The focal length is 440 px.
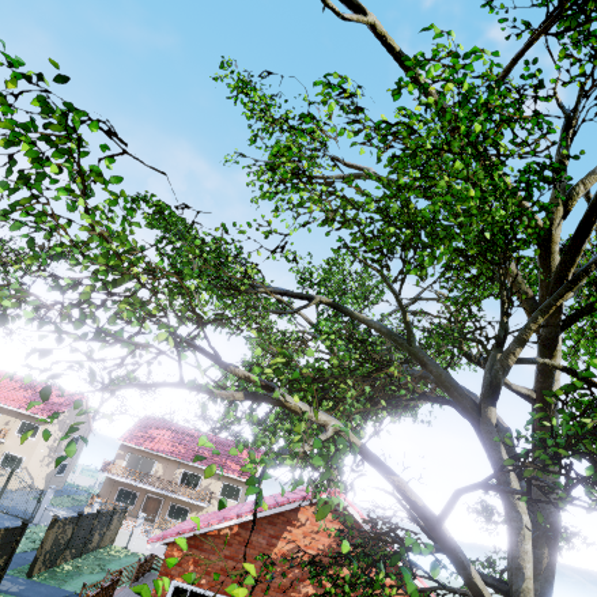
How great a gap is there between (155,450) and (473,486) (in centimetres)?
4073

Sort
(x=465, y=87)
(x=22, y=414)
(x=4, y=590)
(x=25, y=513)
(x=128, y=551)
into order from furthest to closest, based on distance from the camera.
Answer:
(x=22, y=414)
(x=25, y=513)
(x=128, y=551)
(x=4, y=590)
(x=465, y=87)

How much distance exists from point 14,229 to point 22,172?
0.57 metres

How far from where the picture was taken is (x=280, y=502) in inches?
584

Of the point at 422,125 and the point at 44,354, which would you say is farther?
the point at 422,125

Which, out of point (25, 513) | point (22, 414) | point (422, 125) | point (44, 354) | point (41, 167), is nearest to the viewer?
point (44, 354)

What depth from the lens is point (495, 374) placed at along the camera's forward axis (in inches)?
278

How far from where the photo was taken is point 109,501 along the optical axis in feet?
124

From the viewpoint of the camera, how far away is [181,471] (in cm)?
4091

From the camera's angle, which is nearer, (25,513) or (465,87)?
(465,87)

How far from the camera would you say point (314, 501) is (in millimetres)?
14840

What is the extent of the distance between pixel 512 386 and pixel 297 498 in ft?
26.7

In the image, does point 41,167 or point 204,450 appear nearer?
point 41,167

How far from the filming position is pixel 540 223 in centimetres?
1236

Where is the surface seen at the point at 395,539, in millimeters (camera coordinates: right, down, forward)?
(1479, 3688, 6414)

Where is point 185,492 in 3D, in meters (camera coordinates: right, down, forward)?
(-9.86, 17.22, 37.59)

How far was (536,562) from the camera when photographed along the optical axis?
10.1 metres

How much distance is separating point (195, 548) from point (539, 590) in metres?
10.3

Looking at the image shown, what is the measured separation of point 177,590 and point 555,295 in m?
14.3

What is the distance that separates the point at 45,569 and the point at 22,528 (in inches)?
192

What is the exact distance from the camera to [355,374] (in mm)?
7814

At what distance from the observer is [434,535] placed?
19.3 ft

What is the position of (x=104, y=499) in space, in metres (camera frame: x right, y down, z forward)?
(-17.05, 17.85, 37.78)
